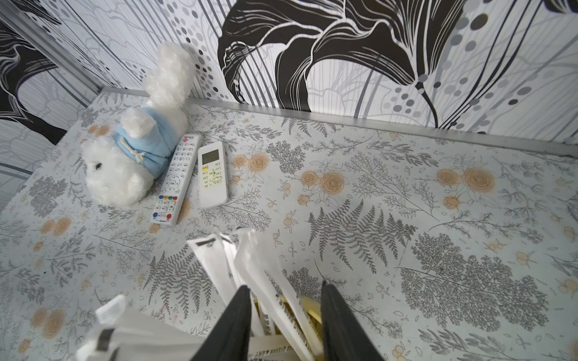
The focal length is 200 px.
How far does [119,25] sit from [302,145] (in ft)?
1.482

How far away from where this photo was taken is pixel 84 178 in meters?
0.477

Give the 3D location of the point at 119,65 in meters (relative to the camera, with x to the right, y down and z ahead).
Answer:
(-0.444, -0.287, 0.540)

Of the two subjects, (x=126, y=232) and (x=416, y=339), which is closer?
(x=416, y=339)

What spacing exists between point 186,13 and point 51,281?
522 mm

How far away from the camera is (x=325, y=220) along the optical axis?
12.74 inches

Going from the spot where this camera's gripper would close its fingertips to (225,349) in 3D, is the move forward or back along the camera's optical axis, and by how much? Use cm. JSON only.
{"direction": "back", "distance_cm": 3.5}

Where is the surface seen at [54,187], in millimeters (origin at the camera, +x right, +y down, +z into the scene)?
(-556, 15, 484)

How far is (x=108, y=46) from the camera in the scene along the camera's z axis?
1.611 feet

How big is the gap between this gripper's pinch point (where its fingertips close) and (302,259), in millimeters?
222

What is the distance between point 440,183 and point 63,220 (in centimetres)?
73.2

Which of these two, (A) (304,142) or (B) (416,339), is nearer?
(B) (416,339)

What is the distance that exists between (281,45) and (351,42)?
115mm

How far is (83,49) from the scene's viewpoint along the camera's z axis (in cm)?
53.2

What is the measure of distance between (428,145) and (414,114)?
61mm

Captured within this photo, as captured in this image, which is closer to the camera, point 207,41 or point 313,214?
point 313,214

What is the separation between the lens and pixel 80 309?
1.132 ft

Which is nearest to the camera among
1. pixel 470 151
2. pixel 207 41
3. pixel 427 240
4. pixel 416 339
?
pixel 416 339

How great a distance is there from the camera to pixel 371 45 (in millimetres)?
298

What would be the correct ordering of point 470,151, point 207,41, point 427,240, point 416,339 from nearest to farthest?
point 416,339
point 427,240
point 470,151
point 207,41

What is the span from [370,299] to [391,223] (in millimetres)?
104

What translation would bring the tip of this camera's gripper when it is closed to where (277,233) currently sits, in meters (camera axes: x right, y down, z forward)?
(-0.015, 0.030, 0.235)

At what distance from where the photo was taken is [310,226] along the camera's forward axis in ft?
1.065

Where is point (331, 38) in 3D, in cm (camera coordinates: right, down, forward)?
(6.9, -20.2, 30.8)

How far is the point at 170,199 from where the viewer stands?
0.378 m

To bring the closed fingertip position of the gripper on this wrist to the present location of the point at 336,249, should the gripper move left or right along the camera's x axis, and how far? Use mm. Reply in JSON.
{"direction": "right", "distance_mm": 75}

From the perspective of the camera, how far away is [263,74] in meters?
0.406
